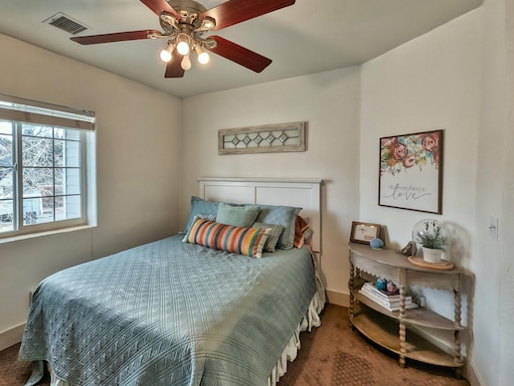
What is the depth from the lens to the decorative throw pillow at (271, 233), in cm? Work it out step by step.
Edge pixels: (252, 226), (283, 226)
Physical span parallel to the image plane ≈ 29.1 cm
Apparent span = 283 - 252 = 31 px
Focal length ≈ 260 px
Depth = focal length · physical span / apparent span = 260 · 29.1 / 31 = 244.1 cm
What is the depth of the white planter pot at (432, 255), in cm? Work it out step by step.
Edge pixels: (422, 253), (442, 253)
Physical span parallel to the image plane ≈ 14.1 cm
Apparent span = 442 - 422 = 20 px
Depth = focal length · physical span / apparent span = 260 · 14.1 / 20 = 183.3 cm
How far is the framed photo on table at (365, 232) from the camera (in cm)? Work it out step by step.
Edge pixels: (350, 233), (381, 233)
Physical span parallel to the image plane ≈ 28.4 cm
Apparent span = 381 - 350 = 31 px
Depth = focal length · physical span / apparent span = 260 · 28.4 / 31 = 238.2 cm
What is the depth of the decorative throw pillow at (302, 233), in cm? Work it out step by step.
Edge pixels: (299, 214), (297, 248)
Physical span parallel to the image plane ≈ 33.8 cm
Apparent span = √((299 - 297)² + (248 - 214)²) = 34 px
Depth = focal length · physical span / apparent span = 260 · 33.8 / 34 = 258.5 cm
